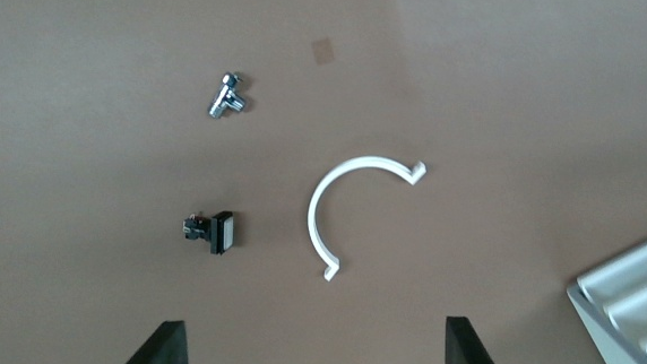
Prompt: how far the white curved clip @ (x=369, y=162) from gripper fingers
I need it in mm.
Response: About 406 millimetres.

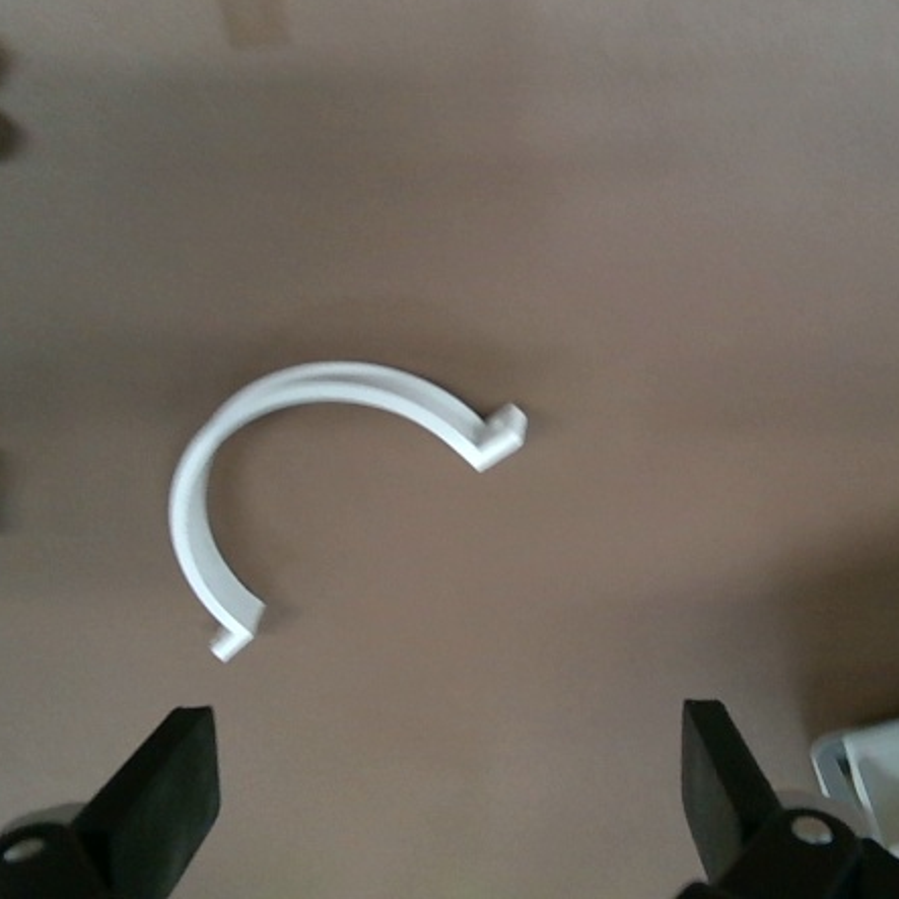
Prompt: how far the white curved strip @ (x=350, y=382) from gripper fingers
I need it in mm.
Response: About 200 millimetres.

